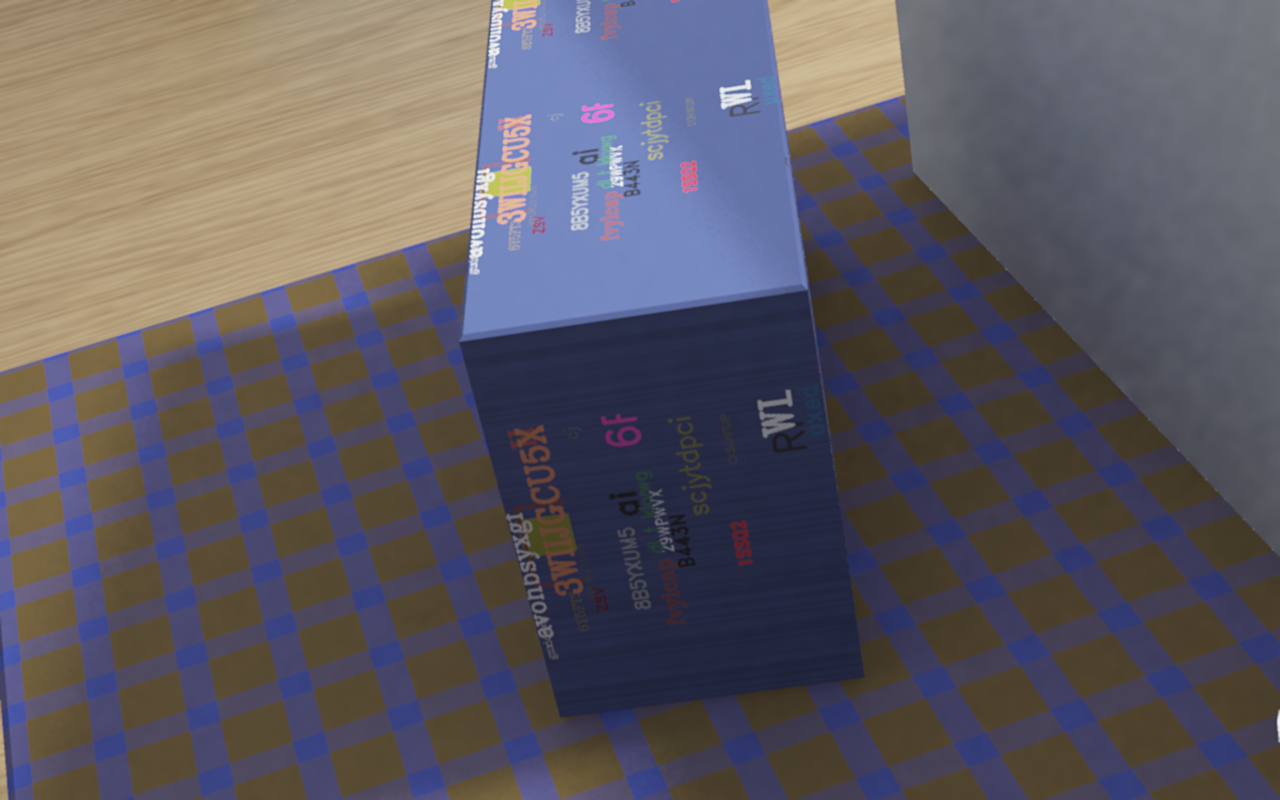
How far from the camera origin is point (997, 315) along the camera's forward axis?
486mm

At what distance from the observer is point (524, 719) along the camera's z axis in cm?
40.7

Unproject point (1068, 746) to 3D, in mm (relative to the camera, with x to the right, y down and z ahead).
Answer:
(76, 62, 379)

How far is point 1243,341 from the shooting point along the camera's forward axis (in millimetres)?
393

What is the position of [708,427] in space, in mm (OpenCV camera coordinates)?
(12, 5, 364)

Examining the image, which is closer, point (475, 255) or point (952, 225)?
point (475, 255)

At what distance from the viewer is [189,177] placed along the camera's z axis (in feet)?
6.379

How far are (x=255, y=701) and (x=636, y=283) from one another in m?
0.129

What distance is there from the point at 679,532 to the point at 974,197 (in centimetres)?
16.3

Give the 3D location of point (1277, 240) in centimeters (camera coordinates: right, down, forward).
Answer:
(11.0, -2.8, 36.7)

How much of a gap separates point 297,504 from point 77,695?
0.066m

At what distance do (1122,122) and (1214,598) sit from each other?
0.305ft

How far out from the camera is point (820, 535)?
379 mm

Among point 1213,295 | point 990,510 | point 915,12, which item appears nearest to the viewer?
point 1213,295

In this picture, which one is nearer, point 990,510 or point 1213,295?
point 1213,295

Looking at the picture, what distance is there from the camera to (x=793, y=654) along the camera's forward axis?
1.299 ft

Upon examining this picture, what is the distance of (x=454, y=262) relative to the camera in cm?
54.4

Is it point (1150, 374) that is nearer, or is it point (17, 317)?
point (1150, 374)

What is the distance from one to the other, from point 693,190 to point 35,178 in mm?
1725

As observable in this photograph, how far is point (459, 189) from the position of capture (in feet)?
6.048

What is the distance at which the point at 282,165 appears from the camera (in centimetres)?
193.3

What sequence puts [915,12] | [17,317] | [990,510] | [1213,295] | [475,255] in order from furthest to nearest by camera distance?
[17,317]
[915,12]
[990,510]
[1213,295]
[475,255]

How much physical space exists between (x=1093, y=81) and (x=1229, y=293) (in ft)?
0.179
